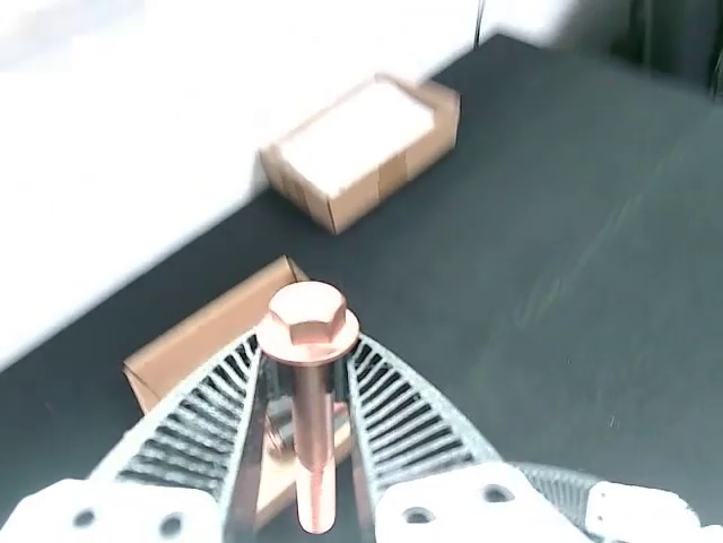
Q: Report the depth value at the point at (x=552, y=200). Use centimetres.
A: 62.2 cm.
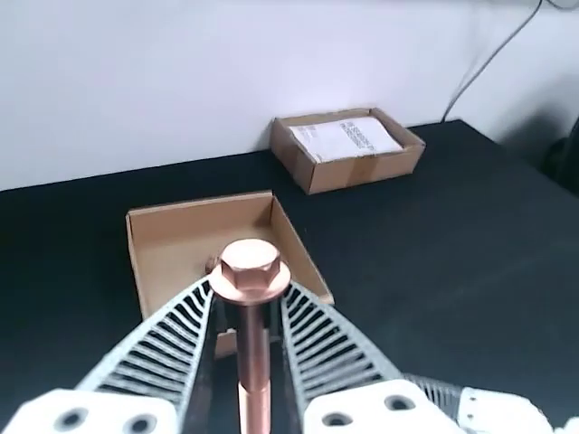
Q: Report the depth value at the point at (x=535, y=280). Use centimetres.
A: 52.1 cm.
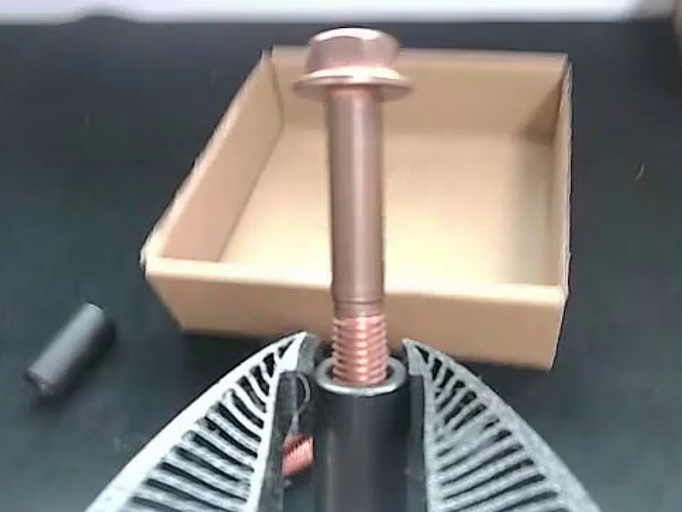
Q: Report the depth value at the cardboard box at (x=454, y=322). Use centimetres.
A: 24.3 cm.
